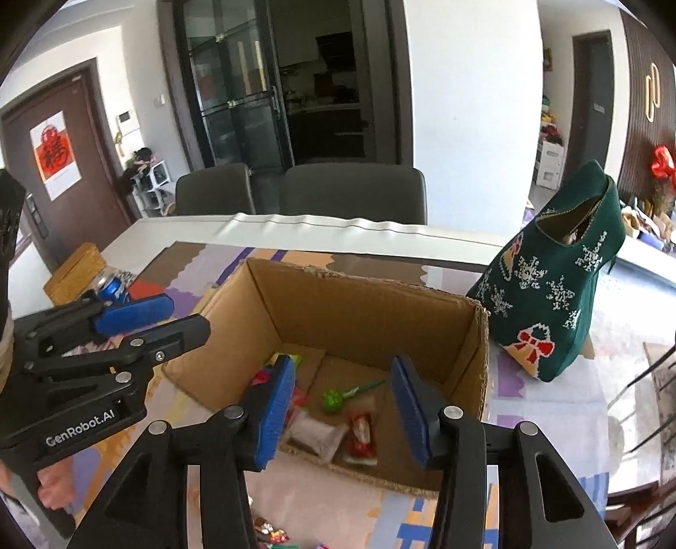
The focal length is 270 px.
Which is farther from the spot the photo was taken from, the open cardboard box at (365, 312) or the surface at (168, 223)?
the surface at (168, 223)
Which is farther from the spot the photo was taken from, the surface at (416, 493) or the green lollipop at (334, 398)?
the green lollipop at (334, 398)
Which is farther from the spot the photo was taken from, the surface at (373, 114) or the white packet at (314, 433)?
the surface at (373, 114)
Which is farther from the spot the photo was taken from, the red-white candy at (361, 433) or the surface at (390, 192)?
the surface at (390, 192)
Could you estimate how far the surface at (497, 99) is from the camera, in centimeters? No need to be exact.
about 82 cm
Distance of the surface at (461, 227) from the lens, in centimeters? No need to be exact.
about 130 cm
